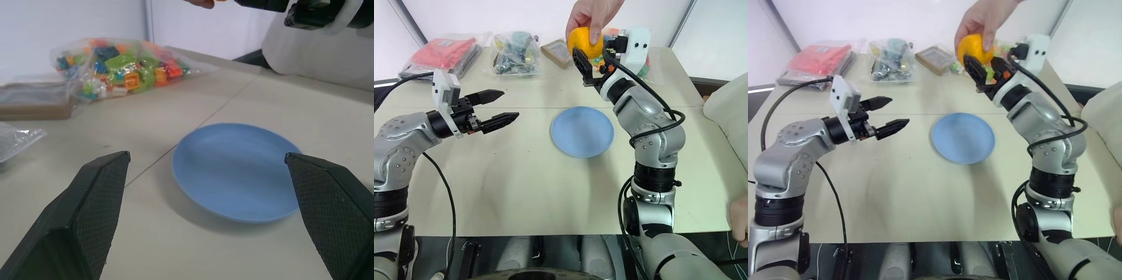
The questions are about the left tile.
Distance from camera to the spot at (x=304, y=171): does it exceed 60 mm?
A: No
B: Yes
B
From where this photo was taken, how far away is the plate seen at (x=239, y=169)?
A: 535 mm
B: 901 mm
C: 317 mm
C
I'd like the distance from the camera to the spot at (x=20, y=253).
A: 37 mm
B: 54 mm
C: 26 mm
B
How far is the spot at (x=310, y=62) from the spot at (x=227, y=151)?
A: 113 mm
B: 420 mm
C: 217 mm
B
